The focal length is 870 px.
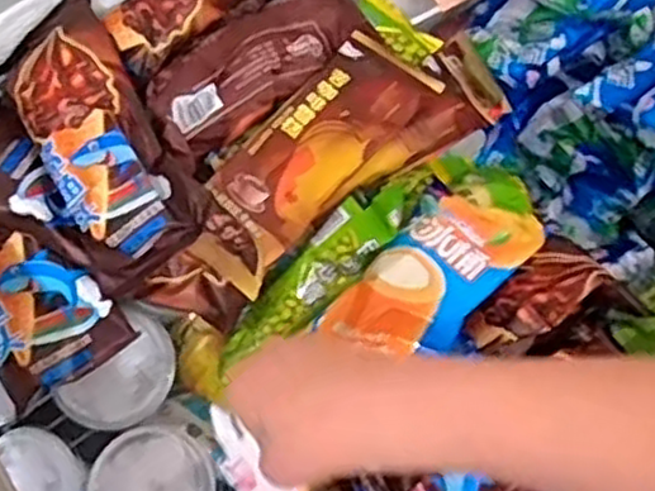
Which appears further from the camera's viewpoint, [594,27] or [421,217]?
[594,27]

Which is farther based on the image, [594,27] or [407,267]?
[594,27]

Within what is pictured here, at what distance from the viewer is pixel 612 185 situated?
2.237 ft

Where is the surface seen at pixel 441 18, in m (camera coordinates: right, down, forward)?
(0.092, -0.189, 0.722)

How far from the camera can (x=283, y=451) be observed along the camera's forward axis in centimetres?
41.1

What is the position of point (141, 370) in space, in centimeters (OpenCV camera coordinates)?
(-13.0, 8.6, 59.6)

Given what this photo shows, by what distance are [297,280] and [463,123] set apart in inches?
6.58

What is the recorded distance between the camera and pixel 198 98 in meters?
0.601

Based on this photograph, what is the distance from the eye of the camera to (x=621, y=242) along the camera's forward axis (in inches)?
27.14

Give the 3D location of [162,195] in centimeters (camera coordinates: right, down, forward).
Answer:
(-10.6, -3.2, 54.4)

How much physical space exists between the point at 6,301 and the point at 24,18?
20.9 cm

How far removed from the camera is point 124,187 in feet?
1.800

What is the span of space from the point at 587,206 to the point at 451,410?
0.376m

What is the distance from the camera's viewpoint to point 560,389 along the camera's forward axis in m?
0.352

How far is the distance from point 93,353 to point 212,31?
0.245m

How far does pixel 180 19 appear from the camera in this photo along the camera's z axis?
0.602 meters

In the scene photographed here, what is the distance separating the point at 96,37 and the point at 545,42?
1.099ft

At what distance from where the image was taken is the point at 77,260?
564 millimetres

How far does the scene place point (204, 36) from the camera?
621mm

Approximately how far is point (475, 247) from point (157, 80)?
0.250 m

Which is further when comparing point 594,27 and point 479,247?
point 594,27
